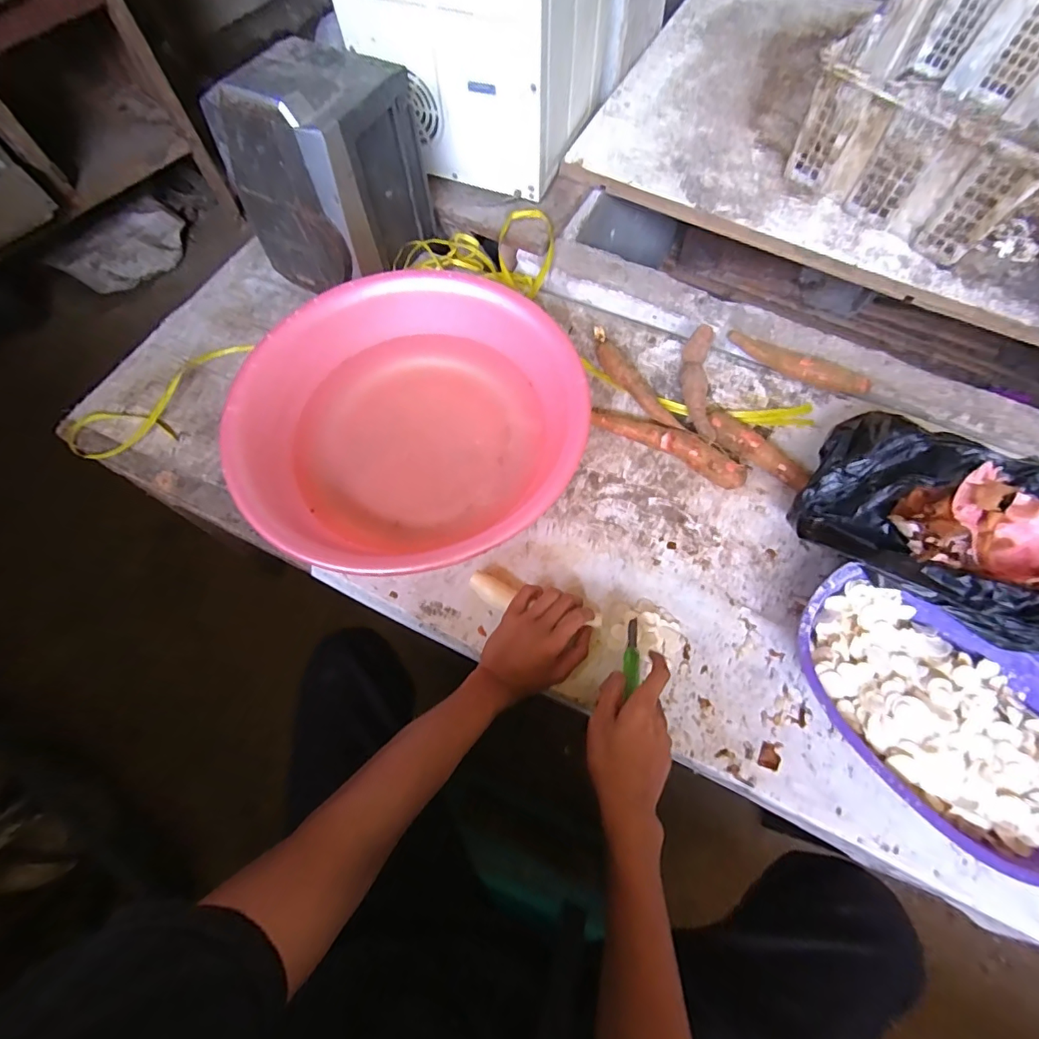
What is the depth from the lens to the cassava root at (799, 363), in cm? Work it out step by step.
Edges: (731, 342), (870, 390)
Actual span across the line of sight ≈ 21.0 cm
Apparent span = √((870 - 731)² + (390 - 342)²) = 147 px
Focal length ≈ 490 px
Distance from the camera = focal length · actual span / apparent span = 490 · 21.0 / 147 = 70.0 cm
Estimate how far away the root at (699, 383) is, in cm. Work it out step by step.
Edges: (705, 324), (705, 439)
Actual span across the line of sight ≈ 16.3 cm
Apparent span = 439 - 324 = 115 px
Distance from the camera = focal length · actual span / apparent span = 490 · 16.3 / 115 = 69.5 cm
